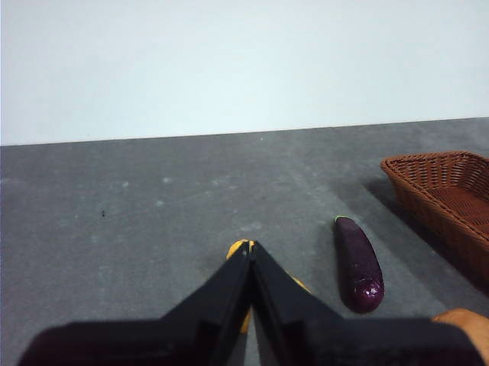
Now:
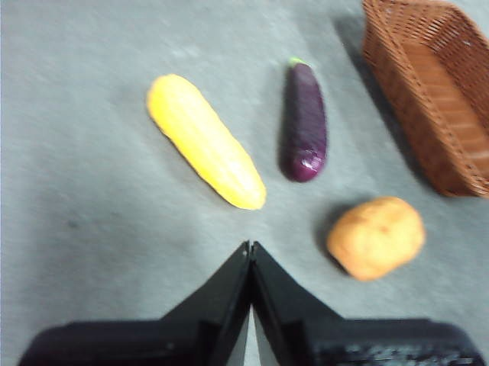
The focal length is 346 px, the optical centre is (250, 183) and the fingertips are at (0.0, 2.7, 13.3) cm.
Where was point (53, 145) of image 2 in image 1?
[158, 304]
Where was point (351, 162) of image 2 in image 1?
[414, 291]
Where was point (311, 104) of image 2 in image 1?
[358, 243]
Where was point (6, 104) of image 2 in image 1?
[127, 281]
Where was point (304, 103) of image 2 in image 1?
[351, 243]
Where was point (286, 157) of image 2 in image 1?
[347, 291]
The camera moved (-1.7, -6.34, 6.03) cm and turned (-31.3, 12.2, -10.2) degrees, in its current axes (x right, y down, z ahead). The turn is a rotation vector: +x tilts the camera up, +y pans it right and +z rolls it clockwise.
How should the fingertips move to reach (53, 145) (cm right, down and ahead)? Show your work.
In image 1: (158, 304)
Lens distortion: small
Corrected for the turn = (158, 304) rotated by (31.3, -12.2, 10.2) degrees = (71, 85)
Shift in y = 85 - 145 = -60 px
Pixels from centre = 85 - 183 = -98 px
Depth = (focal length × move down - pixels from centre × move ahead) / shift = (346 × (-6.34) - (-98) × 6.03) / (-60) = (-2193.64 - (-590.94)) / (-60) = -1602.7 / (-60) = 26.7 cm
Right of the camera ≈ -15.0 cm
Down from the camera ≈ -2.9 cm
Offset = (right, down, depth) - fingertips = (-15.0, -2.9, 26.7) - (0.0, 2.7, 13.3) = (-15.0, -5.6, 13.4) cm
Between the fingers? no
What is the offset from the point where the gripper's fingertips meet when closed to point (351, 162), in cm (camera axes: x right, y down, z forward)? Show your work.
In image 1: (414, 291)
Lens distortion: small
Corrected for the turn = (414, 291) rotated by (31.3, -12.2, 10.2) degrees = (323, 115)
Shift in y = 115 - 162 = -47 px
Pixels from centre = 115 - 183 = -68 px
Depth = (focal length × move down - pixels from centre × move ahead) / shift = (346 × (-6.34) - (-68) × 6.03) / (-47) = (-2193.64 - (-410.04)) / (-47) = -1783.6 / (-47) = 37.9 cm
Right of the camera = (x - centre x) × depth / focal length = (351 - 250) × 37.9 / 346 = 11.1 cm
Down from the camera = (y - centre y) × depth / focal length = (162 - 183) × 37.9 / 346 = -2.3 cm
Offset = (right, down, depth) - fingertips = (11.1, -2.3, 37.9) - (0.0, 2.7, 13.3) = (11.1, -5.0, 24.6) cm
Between the fingers? no
